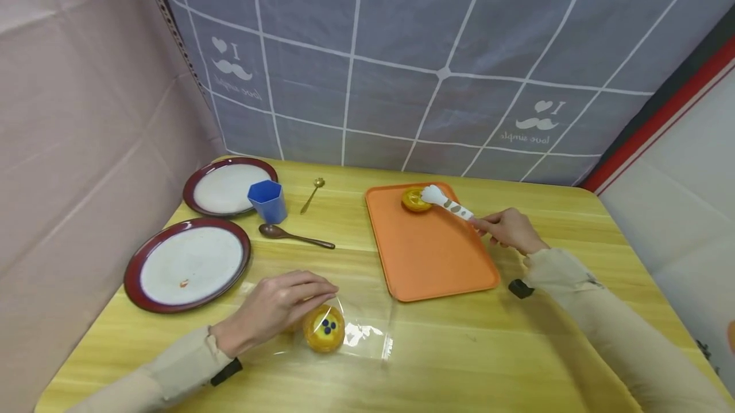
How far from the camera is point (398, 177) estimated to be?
687 millimetres

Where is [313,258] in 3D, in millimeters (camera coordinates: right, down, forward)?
(-107, 113, 518)

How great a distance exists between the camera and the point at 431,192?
1.934ft

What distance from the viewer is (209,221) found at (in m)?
0.561

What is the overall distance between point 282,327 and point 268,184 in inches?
11.90

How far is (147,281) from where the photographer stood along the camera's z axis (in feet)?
1.549

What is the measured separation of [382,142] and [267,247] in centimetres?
34.8

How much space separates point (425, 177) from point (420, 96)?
0.251 metres

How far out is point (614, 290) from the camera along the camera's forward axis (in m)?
0.494

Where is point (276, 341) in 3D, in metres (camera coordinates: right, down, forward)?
(-0.139, 0.228, 0.403)

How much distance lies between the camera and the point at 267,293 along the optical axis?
1.038 feet

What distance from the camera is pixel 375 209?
0.605 metres

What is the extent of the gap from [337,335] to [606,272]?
1.723 ft

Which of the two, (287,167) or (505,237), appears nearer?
(505,237)

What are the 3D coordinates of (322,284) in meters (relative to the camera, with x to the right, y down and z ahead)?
(-0.062, 0.118, 0.359)

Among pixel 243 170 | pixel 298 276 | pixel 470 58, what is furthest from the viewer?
pixel 243 170

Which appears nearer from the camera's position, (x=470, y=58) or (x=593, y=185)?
(x=470, y=58)

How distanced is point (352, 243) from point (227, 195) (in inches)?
11.94

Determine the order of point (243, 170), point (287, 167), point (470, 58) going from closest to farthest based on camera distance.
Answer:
point (470, 58)
point (243, 170)
point (287, 167)

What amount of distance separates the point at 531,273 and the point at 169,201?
71.1cm

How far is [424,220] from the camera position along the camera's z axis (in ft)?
1.946

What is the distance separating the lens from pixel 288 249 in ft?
1.727

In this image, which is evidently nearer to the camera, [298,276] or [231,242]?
[298,276]
